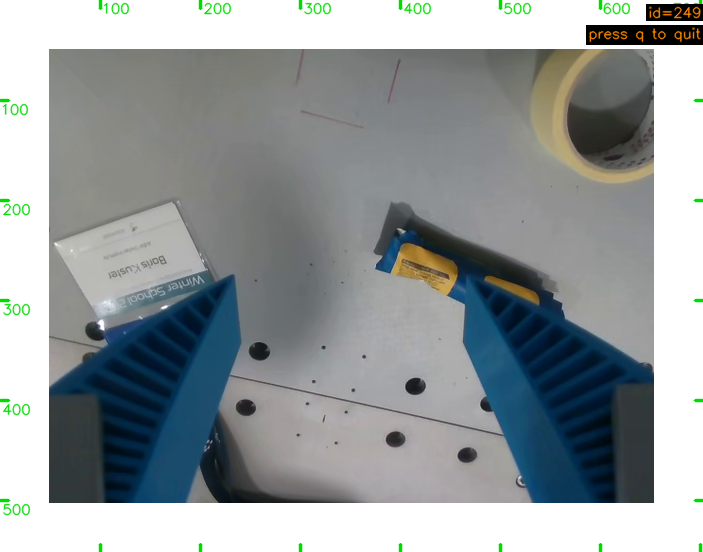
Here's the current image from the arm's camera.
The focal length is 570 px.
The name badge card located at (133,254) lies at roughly forty-five centimetres from the camera.
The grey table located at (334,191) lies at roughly forty-three centimetres from the camera.
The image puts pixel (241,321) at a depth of forty-eight centimetres.
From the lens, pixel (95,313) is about forty-eight centimetres away.
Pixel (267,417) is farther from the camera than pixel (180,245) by seven centimetres.
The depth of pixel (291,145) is forty-two centimetres.
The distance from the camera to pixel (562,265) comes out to forty-six centimetres.
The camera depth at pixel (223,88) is forty centimetres.
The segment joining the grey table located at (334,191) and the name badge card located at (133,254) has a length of seventeen centimetres.
